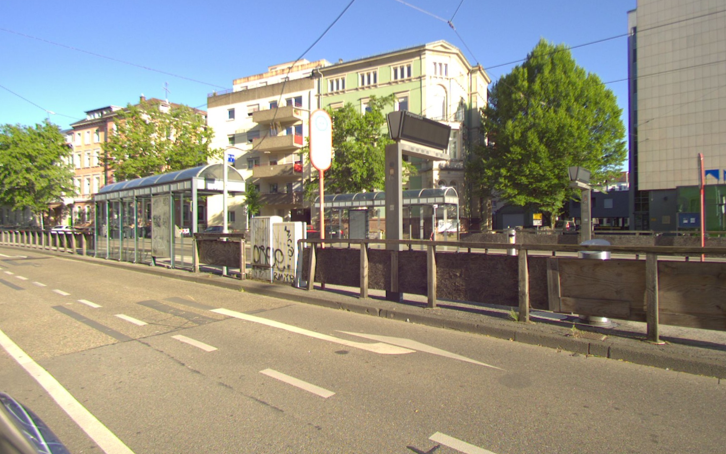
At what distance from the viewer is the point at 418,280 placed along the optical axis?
6647mm

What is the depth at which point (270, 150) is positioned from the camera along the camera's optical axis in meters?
42.1

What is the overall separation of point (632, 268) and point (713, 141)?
115 ft

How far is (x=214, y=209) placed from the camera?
155ft

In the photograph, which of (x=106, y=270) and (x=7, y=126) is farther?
(x=7, y=126)

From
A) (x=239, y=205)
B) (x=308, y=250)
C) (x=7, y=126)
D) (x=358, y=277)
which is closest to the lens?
(x=358, y=277)

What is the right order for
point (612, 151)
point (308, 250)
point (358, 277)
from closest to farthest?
point (358, 277) → point (308, 250) → point (612, 151)

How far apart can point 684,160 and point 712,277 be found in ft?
114

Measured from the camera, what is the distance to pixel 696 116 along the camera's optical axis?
102 feet

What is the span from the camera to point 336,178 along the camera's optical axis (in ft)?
106

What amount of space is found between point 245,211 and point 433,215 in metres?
22.3

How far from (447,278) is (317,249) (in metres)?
3.01

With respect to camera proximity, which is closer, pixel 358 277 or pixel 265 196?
pixel 358 277

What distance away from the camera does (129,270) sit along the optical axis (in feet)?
43.3

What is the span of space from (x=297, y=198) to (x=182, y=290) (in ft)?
105

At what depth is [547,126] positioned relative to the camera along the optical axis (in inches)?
1096

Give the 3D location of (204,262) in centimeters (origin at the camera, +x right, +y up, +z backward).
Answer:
(-425, -91, -1125)

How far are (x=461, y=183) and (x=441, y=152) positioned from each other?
2765 centimetres

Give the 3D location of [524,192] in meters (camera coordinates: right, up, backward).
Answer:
(11.59, 2.38, -29.90)

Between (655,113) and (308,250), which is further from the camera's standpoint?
(655,113)

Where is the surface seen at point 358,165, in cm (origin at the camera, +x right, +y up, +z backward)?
(-32, 433, -3003)

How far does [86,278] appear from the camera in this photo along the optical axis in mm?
11670

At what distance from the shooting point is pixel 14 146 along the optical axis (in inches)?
2099
